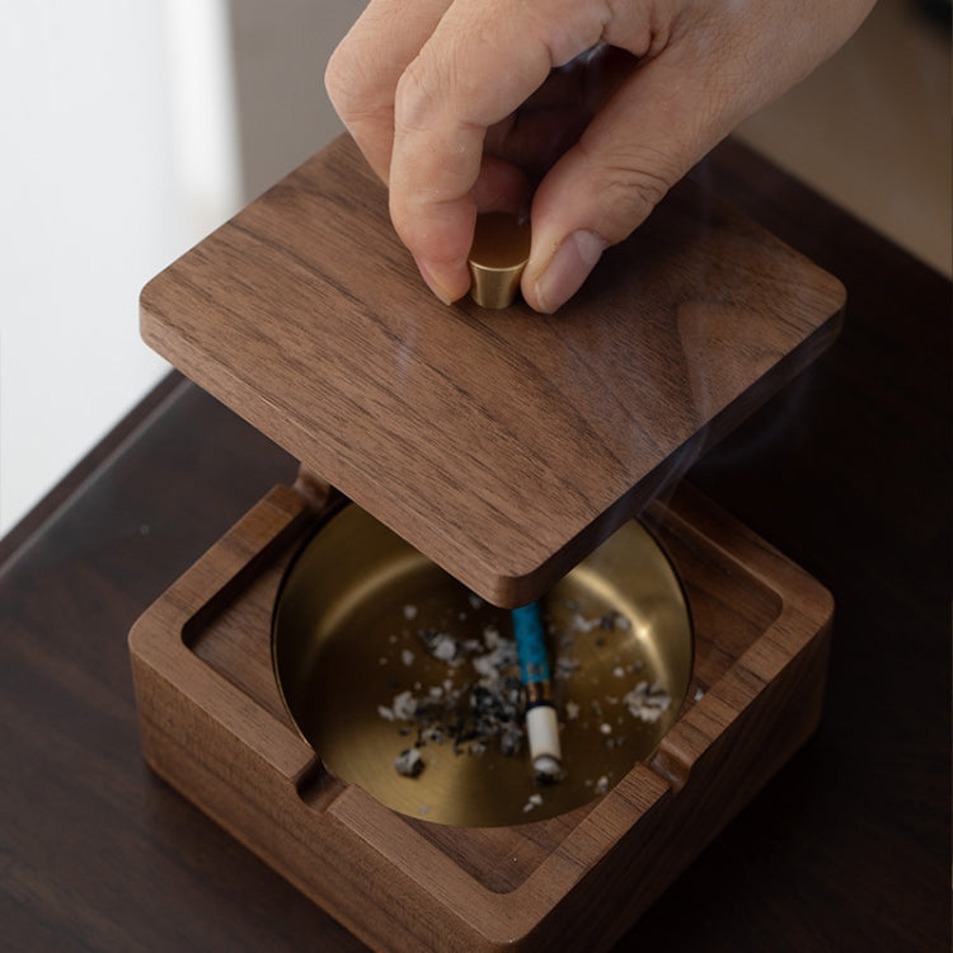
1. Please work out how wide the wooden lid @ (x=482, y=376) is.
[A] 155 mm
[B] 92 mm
B
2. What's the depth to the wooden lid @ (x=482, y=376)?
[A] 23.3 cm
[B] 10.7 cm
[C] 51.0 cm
C
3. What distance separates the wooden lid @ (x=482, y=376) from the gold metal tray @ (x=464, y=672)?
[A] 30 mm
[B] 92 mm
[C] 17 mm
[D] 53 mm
B
